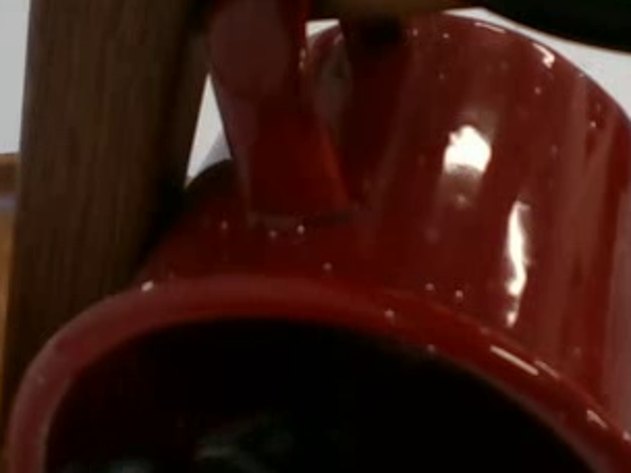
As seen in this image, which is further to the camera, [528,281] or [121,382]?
[121,382]

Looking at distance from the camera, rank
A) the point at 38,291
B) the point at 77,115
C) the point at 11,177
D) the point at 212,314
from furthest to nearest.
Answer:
the point at 11,177, the point at 38,291, the point at 77,115, the point at 212,314

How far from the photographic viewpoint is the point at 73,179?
0.663 ft

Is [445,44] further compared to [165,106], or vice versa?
[445,44]

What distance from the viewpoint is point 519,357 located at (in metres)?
0.163

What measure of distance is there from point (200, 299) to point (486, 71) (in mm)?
67

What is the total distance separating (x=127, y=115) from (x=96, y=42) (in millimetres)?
13

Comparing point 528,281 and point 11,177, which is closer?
point 528,281

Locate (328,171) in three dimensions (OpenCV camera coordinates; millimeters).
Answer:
(2, -9, 175)

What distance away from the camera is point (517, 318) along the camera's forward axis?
169mm

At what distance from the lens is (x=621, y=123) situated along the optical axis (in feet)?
0.718

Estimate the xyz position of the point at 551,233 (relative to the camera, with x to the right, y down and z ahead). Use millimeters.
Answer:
(35, 0, 186)

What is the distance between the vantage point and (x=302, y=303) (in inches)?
6.52

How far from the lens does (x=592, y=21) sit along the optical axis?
0.117 metres

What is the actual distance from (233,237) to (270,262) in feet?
0.034

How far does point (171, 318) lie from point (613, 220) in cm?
7.4

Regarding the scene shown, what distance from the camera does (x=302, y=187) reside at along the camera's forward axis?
175mm

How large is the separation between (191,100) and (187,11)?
0.81 inches

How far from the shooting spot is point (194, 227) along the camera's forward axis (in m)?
0.189

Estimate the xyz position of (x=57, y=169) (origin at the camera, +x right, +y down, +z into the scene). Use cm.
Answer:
(-4.1, -1.1, 20.1)

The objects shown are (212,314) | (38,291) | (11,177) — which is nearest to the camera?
(212,314)

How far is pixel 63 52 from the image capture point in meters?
0.183

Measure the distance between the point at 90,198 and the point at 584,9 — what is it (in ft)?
0.351
